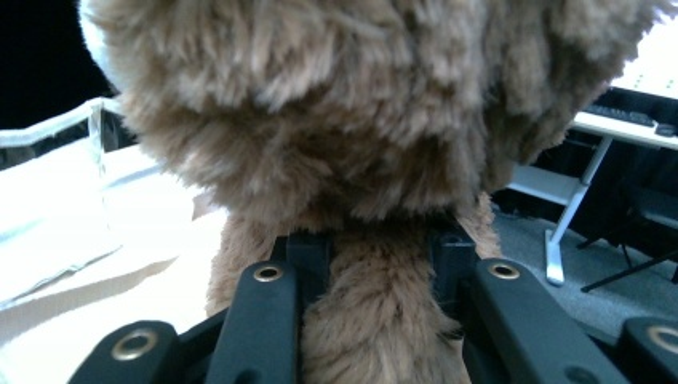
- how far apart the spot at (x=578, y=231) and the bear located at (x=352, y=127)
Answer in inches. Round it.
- 90 inches.
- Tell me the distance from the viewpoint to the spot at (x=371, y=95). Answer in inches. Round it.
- 2 inches.
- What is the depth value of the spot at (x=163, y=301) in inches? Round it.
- 16 inches.
